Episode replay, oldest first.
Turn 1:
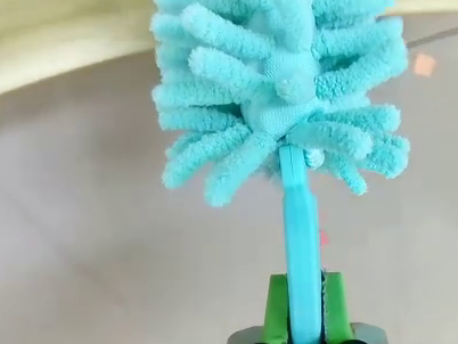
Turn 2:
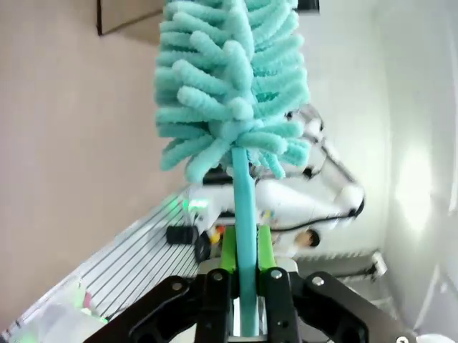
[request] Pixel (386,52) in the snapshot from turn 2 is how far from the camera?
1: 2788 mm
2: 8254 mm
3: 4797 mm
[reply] 1
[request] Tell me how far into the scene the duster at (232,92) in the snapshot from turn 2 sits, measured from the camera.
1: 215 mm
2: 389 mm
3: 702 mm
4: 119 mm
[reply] 4
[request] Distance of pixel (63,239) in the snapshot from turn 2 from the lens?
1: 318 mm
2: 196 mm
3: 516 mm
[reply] 1
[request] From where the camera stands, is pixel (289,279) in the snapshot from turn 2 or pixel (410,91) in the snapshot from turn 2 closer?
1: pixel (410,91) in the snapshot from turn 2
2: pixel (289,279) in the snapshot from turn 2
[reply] 2
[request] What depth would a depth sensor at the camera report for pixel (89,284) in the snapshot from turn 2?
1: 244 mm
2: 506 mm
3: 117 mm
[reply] 2
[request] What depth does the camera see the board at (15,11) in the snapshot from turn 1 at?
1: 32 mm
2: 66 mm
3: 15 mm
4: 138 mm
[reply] 4
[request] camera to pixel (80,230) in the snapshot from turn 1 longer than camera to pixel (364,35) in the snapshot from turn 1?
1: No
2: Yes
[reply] 2
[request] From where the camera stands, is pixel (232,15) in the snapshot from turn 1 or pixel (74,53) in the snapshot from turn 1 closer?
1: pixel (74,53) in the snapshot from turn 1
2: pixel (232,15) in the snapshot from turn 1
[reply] 2
